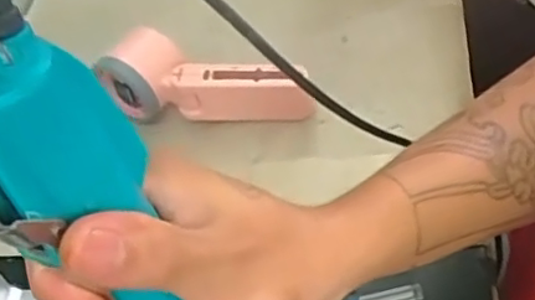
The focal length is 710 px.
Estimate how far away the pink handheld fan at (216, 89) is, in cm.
54.7
